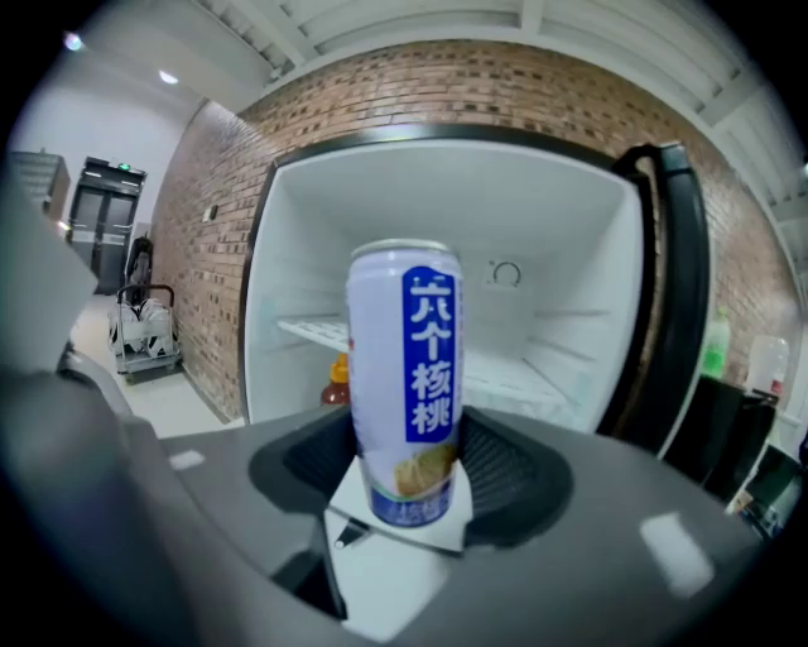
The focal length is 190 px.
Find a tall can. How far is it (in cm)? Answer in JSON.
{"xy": [405, 286], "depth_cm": 6.3}
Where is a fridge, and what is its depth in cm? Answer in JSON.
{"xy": [537, 233], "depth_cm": 20.5}
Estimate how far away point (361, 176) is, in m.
0.180
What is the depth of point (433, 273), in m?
0.065
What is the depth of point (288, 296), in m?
0.248
